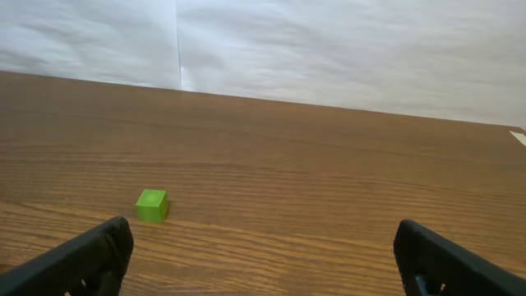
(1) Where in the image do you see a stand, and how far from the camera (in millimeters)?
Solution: can't see any stand
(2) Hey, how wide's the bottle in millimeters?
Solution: no bottle in view
